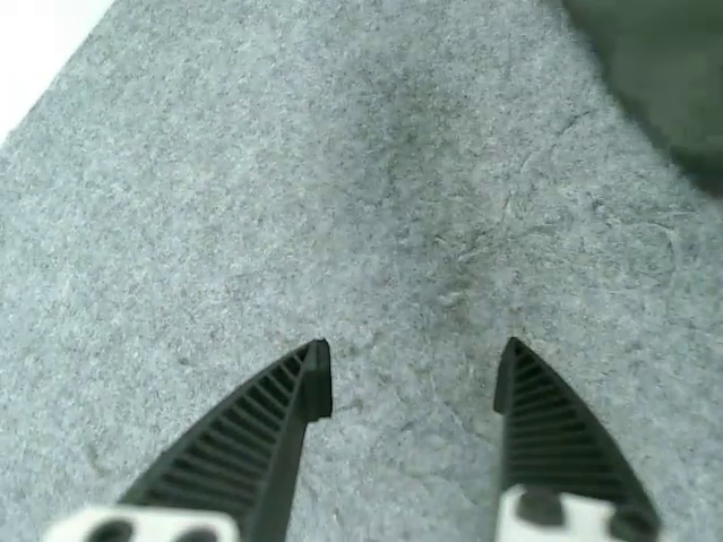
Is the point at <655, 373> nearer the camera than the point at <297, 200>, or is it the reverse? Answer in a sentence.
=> From the camera's viewpoint, the closer of the point at <655, 373> and the point at <297, 200> is the point at <655, 373>.
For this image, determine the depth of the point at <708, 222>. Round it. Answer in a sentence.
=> Seen from the camera, the point at <708, 222> lies at a depth of 27 centimeters.
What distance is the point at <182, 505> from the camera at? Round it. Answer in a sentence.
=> The distance between the lens and the point at <182, 505> is 8 centimeters.
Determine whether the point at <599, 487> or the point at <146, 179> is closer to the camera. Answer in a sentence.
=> When the point at <599, 487> and the point at <146, 179> are compared by distance to the camera, the closer is the point at <599, 487>.
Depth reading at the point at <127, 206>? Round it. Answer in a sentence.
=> The point at <127, 206> has a depth from the camera of 35 centimeters.
